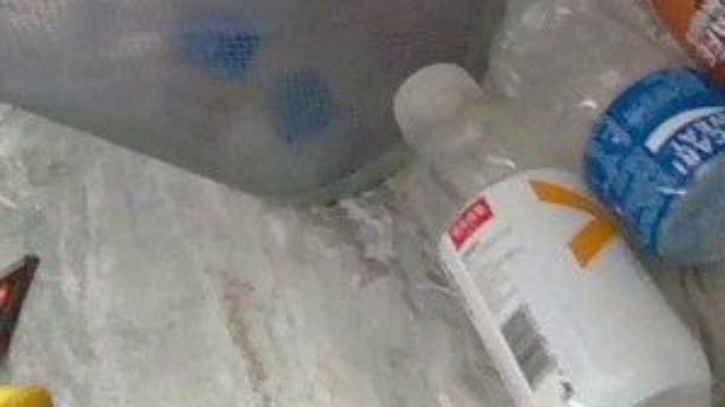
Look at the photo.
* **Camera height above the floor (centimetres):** 36.2
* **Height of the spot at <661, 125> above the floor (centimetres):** 6.5
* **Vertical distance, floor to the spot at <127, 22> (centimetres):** 17.3
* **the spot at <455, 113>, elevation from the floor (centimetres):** 2.9
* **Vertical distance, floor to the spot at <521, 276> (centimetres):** 6.9
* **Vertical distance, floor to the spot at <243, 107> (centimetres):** 10.0
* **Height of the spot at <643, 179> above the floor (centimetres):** 6.1
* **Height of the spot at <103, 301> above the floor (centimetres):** 0.0
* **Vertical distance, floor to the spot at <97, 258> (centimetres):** 0.0
